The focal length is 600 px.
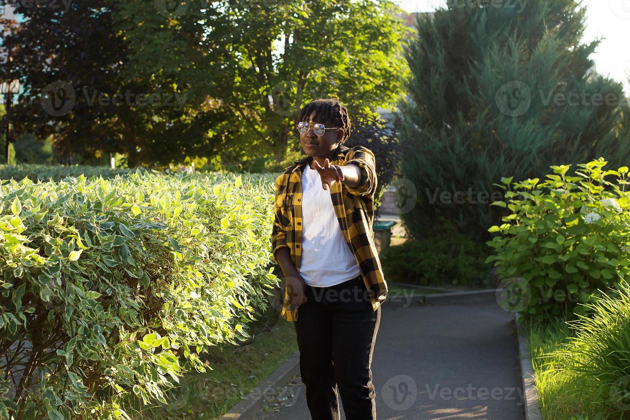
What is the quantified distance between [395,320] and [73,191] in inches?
241

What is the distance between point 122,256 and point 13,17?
51.2 meters

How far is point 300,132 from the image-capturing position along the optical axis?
3.38m

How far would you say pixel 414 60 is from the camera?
12398 mm

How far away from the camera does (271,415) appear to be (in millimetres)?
4984

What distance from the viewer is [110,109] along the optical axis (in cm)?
1731

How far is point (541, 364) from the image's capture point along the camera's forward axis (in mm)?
5527

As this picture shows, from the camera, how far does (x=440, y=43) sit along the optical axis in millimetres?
12109

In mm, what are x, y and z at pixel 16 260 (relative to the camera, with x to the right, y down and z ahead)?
(-1235, 208, 2471)

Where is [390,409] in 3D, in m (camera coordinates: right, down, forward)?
(0.63, 1.68, 5.03)

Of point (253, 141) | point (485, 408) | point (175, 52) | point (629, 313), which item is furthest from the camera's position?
point (253, 141)

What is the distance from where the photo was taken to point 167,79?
57.0ft

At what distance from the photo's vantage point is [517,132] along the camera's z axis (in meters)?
11.1

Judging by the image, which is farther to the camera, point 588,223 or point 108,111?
point 108,111

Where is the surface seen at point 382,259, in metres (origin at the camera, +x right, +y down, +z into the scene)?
(1.34, 0.99, 11.94)

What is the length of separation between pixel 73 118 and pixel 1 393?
1616cm

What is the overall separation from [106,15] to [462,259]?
12.3m

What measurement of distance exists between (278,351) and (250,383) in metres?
1.15

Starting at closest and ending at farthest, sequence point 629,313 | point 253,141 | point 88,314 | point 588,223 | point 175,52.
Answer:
point 88,314, point 629,313, point 588,223, point 175,52, point 253,141

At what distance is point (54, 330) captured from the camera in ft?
9.52

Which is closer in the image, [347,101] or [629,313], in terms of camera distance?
[629,313]

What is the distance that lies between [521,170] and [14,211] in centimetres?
1000

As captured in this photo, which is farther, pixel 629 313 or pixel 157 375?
pixel 629 313
